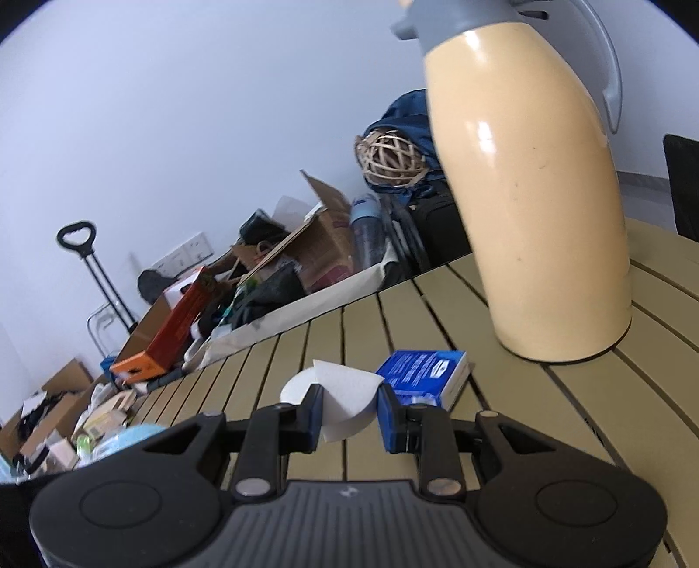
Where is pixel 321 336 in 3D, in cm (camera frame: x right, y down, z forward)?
(-4.3, 3.2, 46.6)

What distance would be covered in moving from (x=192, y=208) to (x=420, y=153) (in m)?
0.771

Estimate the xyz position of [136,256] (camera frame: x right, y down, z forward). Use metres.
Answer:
(-0.828, -0.225, 1.040)

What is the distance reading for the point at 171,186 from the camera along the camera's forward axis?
0.955 metres

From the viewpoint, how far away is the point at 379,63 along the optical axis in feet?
2.672

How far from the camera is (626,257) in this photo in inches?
7.13

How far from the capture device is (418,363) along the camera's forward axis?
0.266m

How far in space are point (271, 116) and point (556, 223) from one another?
0.995m

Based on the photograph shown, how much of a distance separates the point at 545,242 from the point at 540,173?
0.046 metres

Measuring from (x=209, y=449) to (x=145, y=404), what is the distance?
25.92 inches

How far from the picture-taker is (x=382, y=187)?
34.31 inches

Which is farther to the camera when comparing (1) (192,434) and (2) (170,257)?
(2) (170,257)

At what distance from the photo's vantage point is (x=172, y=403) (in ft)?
1.656

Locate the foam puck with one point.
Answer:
(297, 388)

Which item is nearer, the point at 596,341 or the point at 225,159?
the point at 596,341

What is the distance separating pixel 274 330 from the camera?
58.1cm

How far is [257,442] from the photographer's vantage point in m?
0.073

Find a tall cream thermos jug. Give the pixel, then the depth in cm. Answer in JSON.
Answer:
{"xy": [533, 196], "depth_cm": 16.9}

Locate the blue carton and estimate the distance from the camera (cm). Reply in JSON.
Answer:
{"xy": [424, 378], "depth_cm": 24.6}

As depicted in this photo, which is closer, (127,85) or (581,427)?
(581,427)
